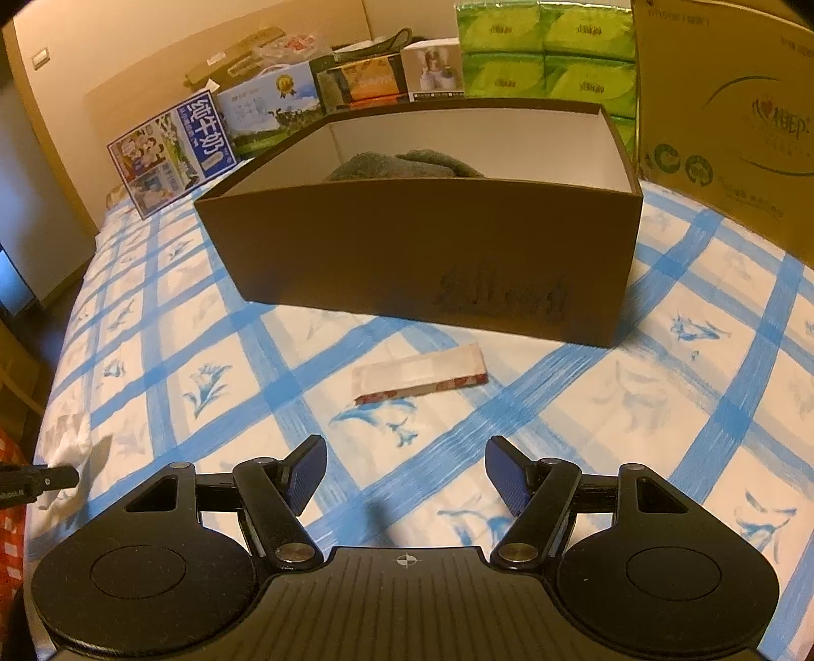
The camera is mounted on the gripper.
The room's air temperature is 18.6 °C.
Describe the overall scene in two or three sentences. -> A table covered with a patterned cloth holds an open box with something fuzzy inside and a small flat item in front of it. More boxes and some stacked packs stand at the back of the table. Dark gripper parts are visible along the bottom of the view.
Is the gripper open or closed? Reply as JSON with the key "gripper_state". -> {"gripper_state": "open"}
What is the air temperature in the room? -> 18.6 °C
Need the small flat red-and-white packet at <419, 373>'s length. Give it in centimeters. -> 9.1 cm
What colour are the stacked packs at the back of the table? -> The stacked packs are green.
